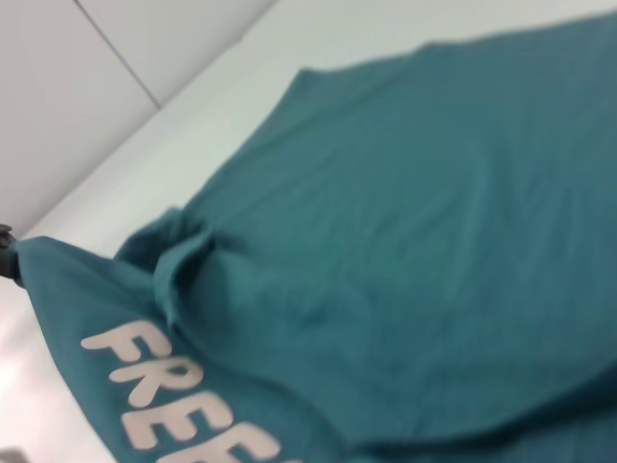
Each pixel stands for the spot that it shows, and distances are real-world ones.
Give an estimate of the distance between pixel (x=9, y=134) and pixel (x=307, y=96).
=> 49.4 centimeters
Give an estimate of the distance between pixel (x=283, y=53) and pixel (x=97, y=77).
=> 31.8 centimeters
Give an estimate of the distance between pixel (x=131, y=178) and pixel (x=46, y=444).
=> 40.1 centimeters
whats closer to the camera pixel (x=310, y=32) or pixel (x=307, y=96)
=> pixel (x=307, y=96)
